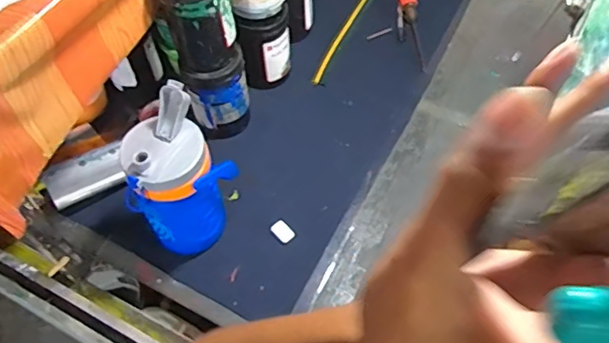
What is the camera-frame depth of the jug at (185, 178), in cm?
81.0
